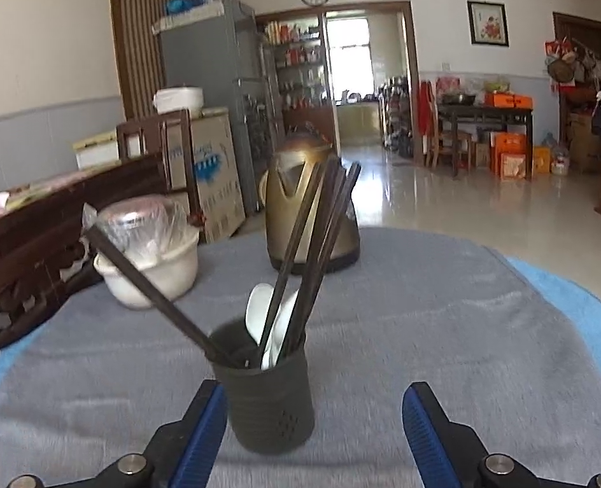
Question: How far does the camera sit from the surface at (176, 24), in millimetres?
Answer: 2464 mm.

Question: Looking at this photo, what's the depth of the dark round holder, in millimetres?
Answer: 253 mm.

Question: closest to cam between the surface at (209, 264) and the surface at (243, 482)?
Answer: The surface at (243, 482).

